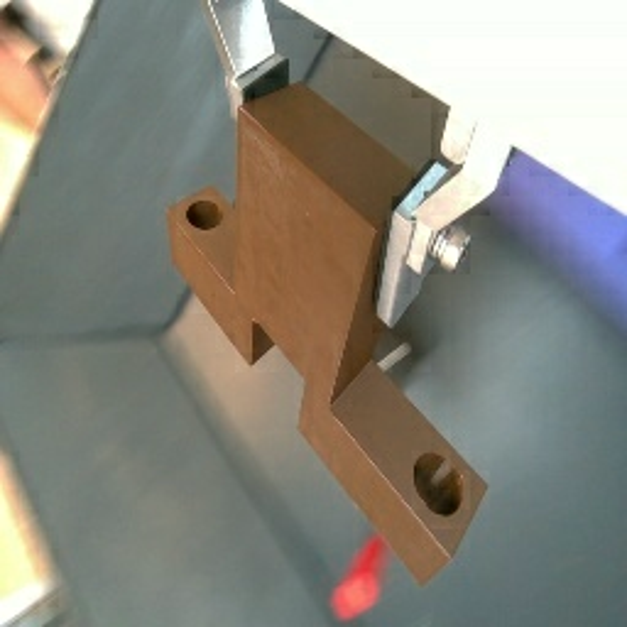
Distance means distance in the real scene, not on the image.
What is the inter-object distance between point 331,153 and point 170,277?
1.392ft

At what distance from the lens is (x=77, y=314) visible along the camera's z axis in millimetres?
489

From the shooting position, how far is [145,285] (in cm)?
49.9

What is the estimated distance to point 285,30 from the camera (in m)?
0.436

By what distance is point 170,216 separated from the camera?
0.204 metres

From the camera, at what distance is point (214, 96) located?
17.46 inches

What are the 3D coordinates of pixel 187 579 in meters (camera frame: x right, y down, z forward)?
(-0.130, 0.218, 0.413)

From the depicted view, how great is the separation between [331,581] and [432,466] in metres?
0.326

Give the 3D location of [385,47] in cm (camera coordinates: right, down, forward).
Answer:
(1.6, -4.1, 7.9)

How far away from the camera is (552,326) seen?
0.357 metres

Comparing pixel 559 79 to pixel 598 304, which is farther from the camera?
pixel 598 304

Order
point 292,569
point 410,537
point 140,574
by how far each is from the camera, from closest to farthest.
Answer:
point 410,537 < point 140,574 < point 292,569

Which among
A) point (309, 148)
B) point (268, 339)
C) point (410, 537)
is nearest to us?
point (309, 148)

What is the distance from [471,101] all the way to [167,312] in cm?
49.8

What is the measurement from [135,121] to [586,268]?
46.0 cm

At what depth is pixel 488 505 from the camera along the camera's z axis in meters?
0.372

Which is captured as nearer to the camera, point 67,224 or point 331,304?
point 331,304

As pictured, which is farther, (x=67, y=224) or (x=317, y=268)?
(x=67, y=224)

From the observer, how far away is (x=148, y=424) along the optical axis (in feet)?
1.568

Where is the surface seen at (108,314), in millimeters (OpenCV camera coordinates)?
(-260, 2, 500)

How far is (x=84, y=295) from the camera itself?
1.583ft

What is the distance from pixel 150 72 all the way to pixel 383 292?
40.7cm

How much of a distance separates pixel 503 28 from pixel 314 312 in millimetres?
89
